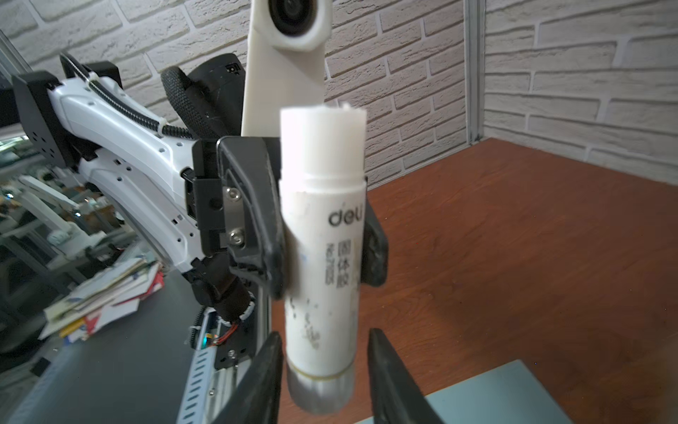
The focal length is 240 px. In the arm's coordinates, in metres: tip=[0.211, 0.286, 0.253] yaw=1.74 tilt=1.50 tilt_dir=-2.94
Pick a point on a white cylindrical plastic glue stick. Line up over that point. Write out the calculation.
White cylindrical plastic glue stick: at (322, 264)
Spot straight below the gripper: below the picture
Offset right in the picture: about 0.017 m
Offset up in the picture: about -0.009 m (as if seen from straight overhead; perspective puts the point's pixel above the landing spot)
Picture right, in the arm's axes = (cos(yaw), sin(yaw)) = (cos(1.74), sin(1.74)) = (-0.168, 0.986)
Picture up, in the arm's axes = (-sin(yaw), cos(yaw)) = (-0.986, -0.168)
Move = offset right * picture right + offset up * picture up = 0.017 * (-0.168, 0.986) + (-0.009) * (-0.986, -0.168) = (0.006, 0.018) m
New position = tip + move = (0.211, 0.286) + (0.006, 0.018) = (0.217, 0.304) m
Distance to move = sqrt(0.006^2 + 0.018^2) = 0.019 m
Already lined up (within 0.02 m)? 0.019 < 0.02, so yes
